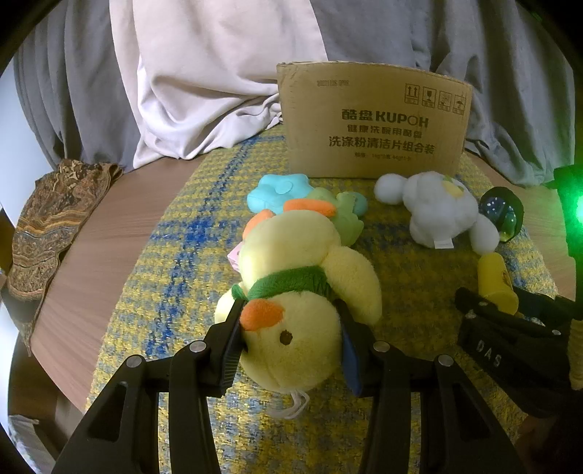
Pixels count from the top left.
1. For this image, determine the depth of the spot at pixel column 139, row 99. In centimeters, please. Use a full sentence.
The spot at pixel column 139, row 99 sits 29.9 centimeters from the camera.
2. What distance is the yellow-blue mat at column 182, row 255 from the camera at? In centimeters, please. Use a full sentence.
The yellow-blue mat at column 182, row 255 lies at roughly 22.4 centimeters from the camera.
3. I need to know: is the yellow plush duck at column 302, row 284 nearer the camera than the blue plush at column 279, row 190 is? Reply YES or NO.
YES.
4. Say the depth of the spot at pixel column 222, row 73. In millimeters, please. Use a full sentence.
Looking through the camera, the spot at pixel column 222, row 73 is about 333 millimeters away.
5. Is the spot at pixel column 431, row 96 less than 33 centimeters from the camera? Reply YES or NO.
YES.
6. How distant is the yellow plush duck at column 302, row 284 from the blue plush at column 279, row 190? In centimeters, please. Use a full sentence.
Going straight from the blue plush at column 279, row 190 to the yellow plush duck at column 302, row 284 covers 15.8 centimeters.
